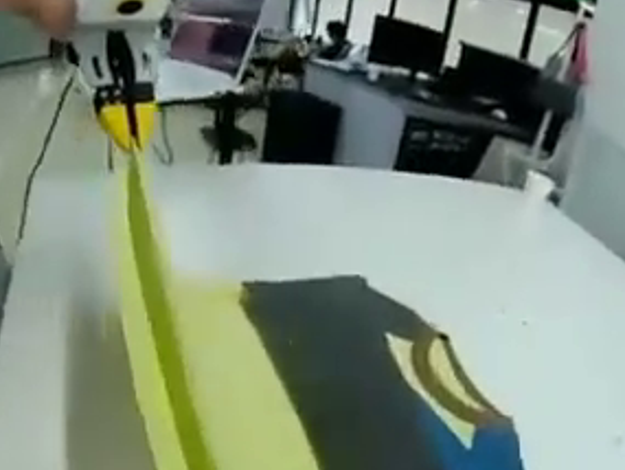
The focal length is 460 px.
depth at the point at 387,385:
40.0 cm.
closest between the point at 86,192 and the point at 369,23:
The point at 86,192.
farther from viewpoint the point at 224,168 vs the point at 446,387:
The point at 224,168.
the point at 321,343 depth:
43.3 cm.
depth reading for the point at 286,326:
44.5 cm.
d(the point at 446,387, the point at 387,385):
6.3 cm.
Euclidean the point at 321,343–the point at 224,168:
49.4 cm.
